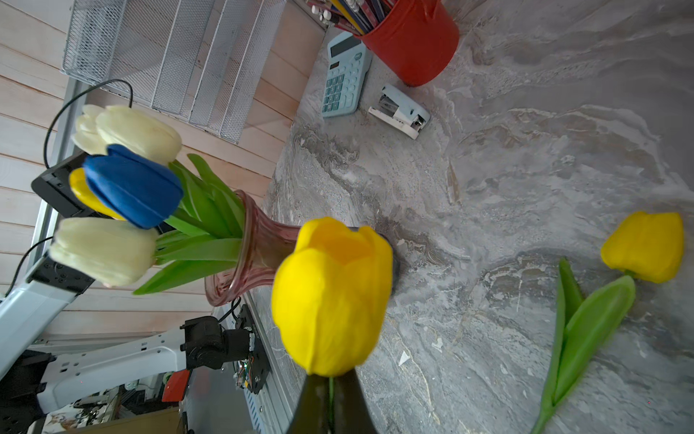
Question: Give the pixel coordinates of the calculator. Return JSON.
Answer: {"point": [345, 75]}

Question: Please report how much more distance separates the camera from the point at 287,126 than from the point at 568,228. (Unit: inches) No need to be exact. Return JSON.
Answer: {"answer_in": 22}

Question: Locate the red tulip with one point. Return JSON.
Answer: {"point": null}

